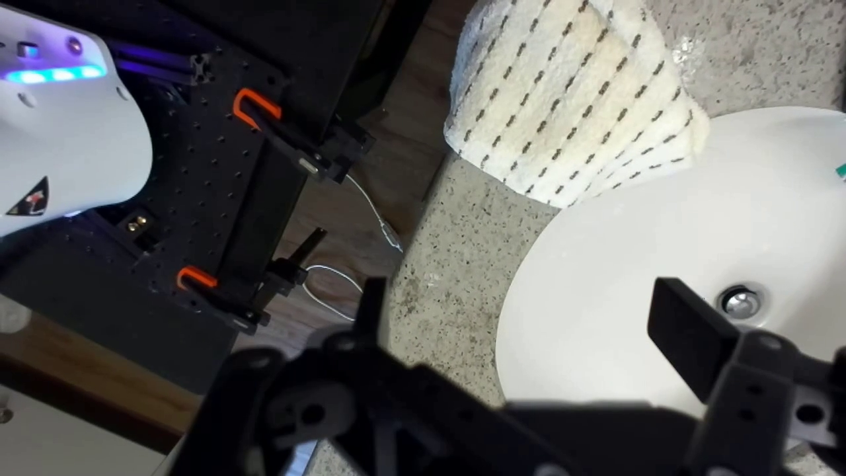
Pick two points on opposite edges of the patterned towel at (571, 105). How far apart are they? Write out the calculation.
True size ≈ 17.6 cm
Edge pixels: (451, 105), (698, 105)
Size in pixels = 698 - 451 = 247 px
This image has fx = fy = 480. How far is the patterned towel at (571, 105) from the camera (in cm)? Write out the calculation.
Distance from the camera = focal length × true size / size in pixels = 480 × 17.6 / 247 = 34.2 cm
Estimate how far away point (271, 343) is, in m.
1.623
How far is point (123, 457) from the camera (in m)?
1.753
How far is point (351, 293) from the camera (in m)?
1.495
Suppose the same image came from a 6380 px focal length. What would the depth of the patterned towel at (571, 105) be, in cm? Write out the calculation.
Distance from the camera = focal length × true size / size in pixels = 6380 × 17.6 / 247 = 454.6 cm
